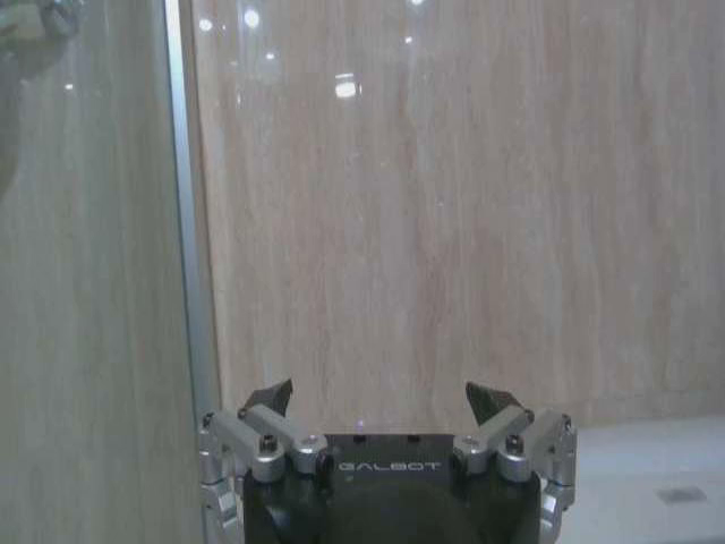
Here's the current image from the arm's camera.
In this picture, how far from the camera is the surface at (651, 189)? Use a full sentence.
The distance between the lens and the surface at (651, 189) is 58.8cm.

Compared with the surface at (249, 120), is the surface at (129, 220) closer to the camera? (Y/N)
Y

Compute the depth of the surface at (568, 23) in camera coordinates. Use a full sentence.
As far as I can tell, the surface at (568, 23) is 61.0cm from the camera.

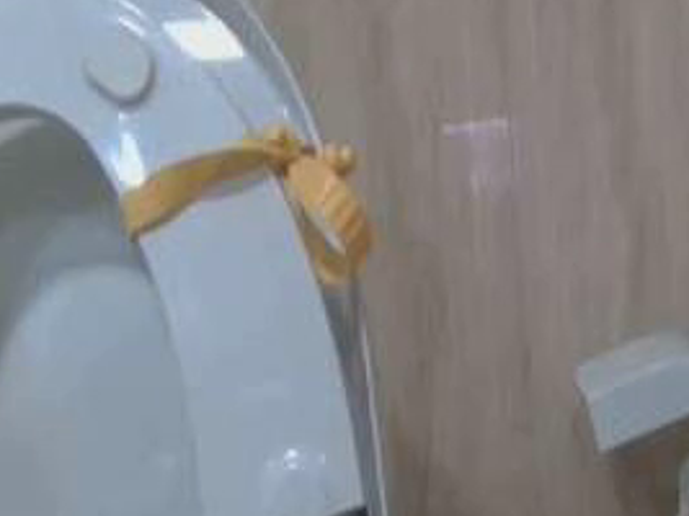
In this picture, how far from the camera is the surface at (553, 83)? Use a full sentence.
The distance between the lens and the surface at (553, 83) is 71.3cm.

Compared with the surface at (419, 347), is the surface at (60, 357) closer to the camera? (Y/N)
Y

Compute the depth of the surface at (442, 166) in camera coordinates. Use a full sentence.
As far as I can tell, the surface at (442, 166) is 72.8cm from the camera.

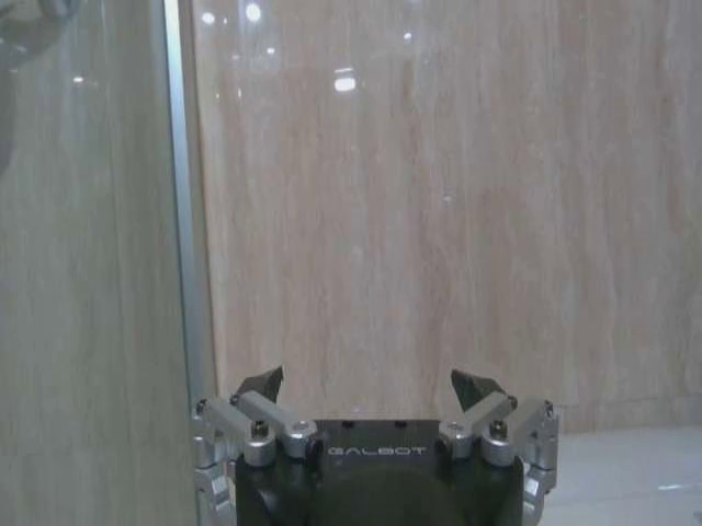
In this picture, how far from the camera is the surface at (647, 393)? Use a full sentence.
The distance between the lens and the surface at (647, 393) is 52.3cm.

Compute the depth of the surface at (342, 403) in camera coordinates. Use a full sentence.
As far as I can tell, the surface at (342, 403) is 55.0cm from the camera.

